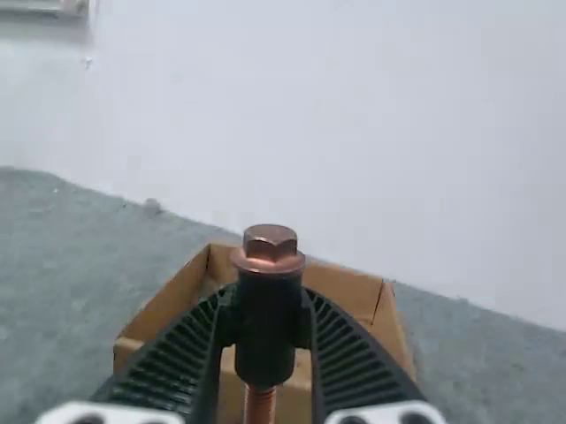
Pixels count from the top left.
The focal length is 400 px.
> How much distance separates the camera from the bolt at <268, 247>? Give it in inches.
4.1 inches
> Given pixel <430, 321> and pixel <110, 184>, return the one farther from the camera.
pixel <110, 184>
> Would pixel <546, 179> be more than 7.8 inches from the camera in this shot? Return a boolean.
true
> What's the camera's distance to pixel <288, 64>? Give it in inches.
17.8 inches
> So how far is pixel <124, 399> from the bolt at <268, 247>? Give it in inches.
1.8 inches
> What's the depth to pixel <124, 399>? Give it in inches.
2.9 inches
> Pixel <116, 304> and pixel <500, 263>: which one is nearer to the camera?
pixel <116, 304>
